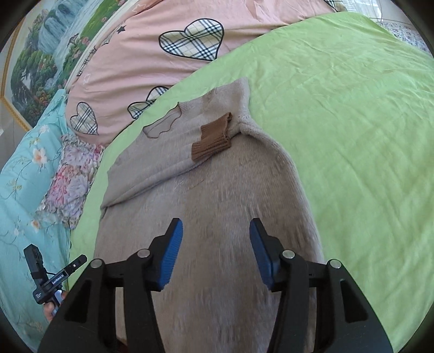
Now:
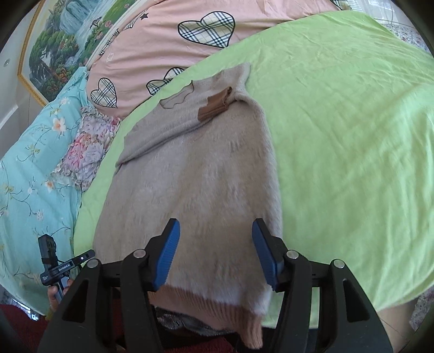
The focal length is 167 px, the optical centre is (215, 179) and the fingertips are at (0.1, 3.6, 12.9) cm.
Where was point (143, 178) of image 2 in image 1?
[132, 236]
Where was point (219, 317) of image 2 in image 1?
out of view
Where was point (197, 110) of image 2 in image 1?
[189, 147]
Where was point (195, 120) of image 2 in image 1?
[188, 161]
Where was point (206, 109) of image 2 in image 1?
[202, 146]
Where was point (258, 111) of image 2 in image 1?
[278, 154]
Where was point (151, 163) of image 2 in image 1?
[140, 216]
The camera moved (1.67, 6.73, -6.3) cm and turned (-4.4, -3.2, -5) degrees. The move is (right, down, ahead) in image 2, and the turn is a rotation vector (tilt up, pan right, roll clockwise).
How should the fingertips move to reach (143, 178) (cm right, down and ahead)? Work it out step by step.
Match in image 1: (132, 236)
Lens distortion: too large to triangulate
Depth by eye ≈ 31.6 cm
Right of the camera ≈ -14.5 cm
Down from the camera ≈ -0.2 cm
From the fingertips = (right, down, depth) - fingertips = (-14.5, -0.2, 31.6) - (0.1, 3.6, 12.9) = (-14.6, -3.8, 18.7) cm
Would closing now pinch that exact spot? no
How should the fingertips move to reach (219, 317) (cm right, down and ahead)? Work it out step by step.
Match in image 1: out of view, so can't triangulate
Depth by eye ≈ 10.5 cm
Right of the camera ≈ 0.3 cm
Down from the camera ≈ 11.6 cm
From the fingertips = (right, down, depth) - fingertips = (0.3, 11.6, 10.5) - (0.1, 3.6, 12.9) = (0.2, 8.0, -2.4) cm
Would closing now pinch that exact spot? no
